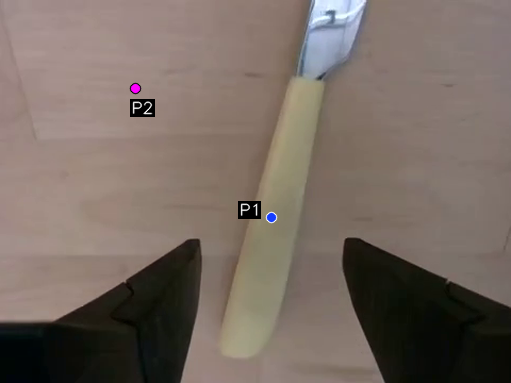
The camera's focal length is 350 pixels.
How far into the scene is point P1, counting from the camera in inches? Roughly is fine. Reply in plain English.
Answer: The range from the camera to point P1 is 5 inches.
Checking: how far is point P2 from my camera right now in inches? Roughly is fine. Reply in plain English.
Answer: Point P2 appears at a camera distance of 5 inches.
